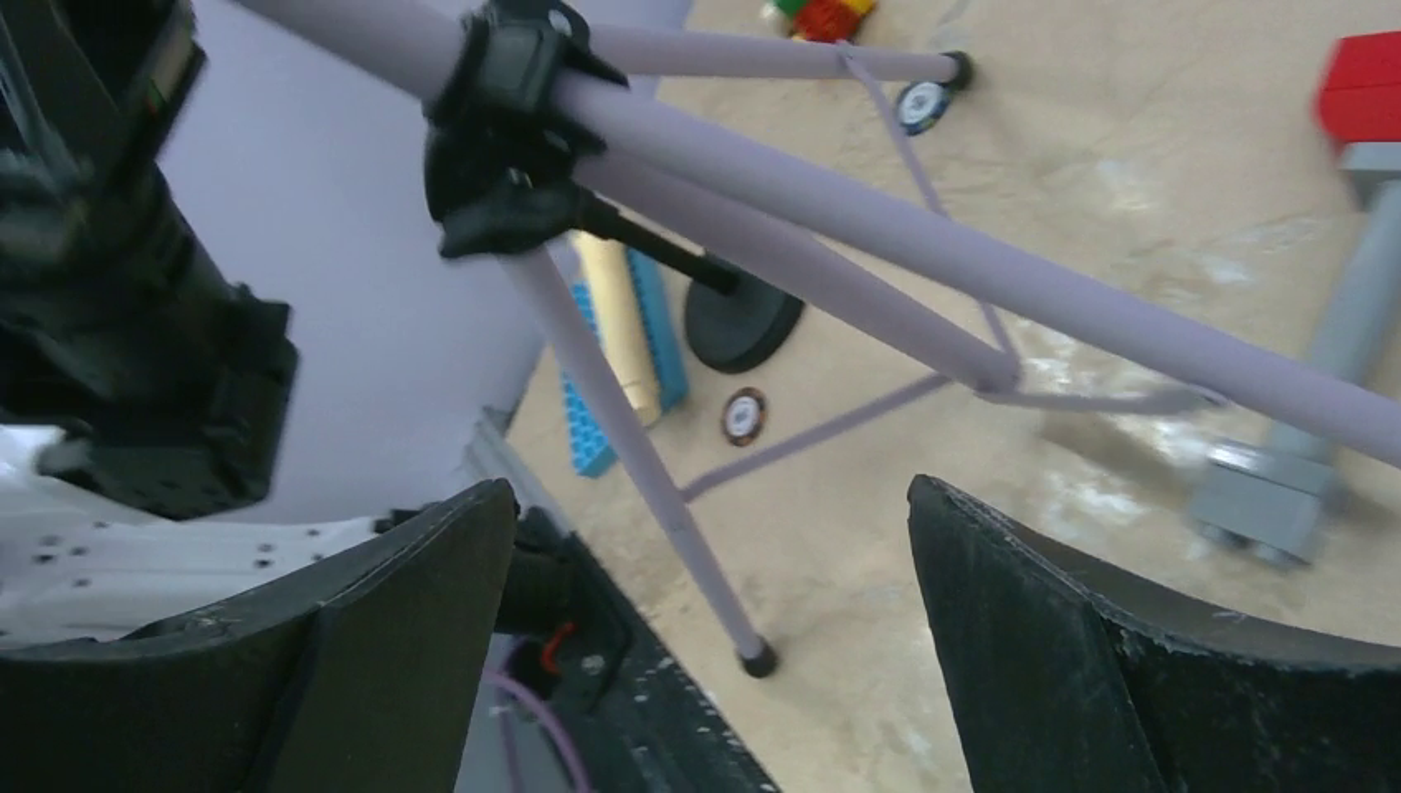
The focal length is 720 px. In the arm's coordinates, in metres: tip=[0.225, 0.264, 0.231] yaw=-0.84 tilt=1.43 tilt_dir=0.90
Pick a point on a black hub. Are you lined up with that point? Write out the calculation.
Black hub: at (504, 116)
Where the gripper would land if lowered vertically: (1139, 663)
Offset right in the image ≈ 0.002 m
Offset up in the image ≈ 0.080 m
Image right, in the arm's axes = (cos(yaw), sin(yaw)) = (cos(-0.84), sin(-0.84)) = (0.667, -0.745)
Image up, in the arm's axes = (-sin(yaw), cos(yaw)) = (0.745, 0.667)
Move = offset right · image right + offset up · image up = 0.002 · (0.667, -0.745) + 0.080 · (0.745, 0.667) = (0.061, 0.052) m
Goal = tip + move = (0.225, 0.264) + (0.061, 0.052) = (0.286, 0.316) m
Distance to move = √(0.061² + 0.052²) = 0.080 m
Lined up (within 0.02 m)? 0.080 ≥ 0.02, so no
